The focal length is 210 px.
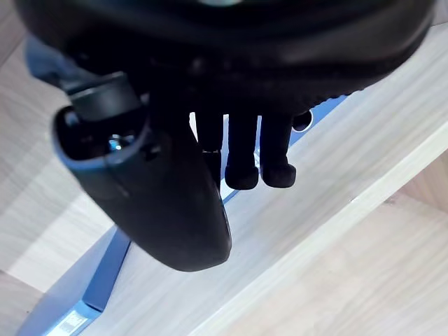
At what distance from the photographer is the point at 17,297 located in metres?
0.468

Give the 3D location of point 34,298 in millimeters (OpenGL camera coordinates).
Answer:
(-462, -307, -493)

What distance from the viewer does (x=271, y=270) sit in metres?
0.142

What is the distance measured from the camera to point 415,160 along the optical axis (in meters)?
0.128

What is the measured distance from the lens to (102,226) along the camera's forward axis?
46.9 cm

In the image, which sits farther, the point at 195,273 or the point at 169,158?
the point at 195,273

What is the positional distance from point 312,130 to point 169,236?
210 mm

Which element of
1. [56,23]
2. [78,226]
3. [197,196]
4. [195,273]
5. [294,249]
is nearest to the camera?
[56,23]

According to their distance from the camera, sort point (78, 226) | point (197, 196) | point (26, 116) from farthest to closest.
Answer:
point (78, 226) > point (26, 116) > point (197, 196)

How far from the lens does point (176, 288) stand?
0.204 metres

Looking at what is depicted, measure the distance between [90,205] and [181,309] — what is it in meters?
0.375

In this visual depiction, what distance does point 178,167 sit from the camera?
0.172 ft

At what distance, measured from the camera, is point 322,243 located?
0.138m

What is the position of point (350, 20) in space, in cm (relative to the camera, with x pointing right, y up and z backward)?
(2.3, 2.8, -4.0)

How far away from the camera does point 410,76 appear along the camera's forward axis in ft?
0.571

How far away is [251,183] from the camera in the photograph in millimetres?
126

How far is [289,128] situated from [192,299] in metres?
0.156

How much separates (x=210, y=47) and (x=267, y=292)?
0.150 meters

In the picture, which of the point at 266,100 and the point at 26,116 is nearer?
the point at 266,100

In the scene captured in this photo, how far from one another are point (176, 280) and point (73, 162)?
0.205 meters

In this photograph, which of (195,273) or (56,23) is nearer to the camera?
(56,23)

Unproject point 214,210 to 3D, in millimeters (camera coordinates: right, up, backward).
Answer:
(-5, -13, -69)

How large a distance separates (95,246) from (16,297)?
235 millimetres
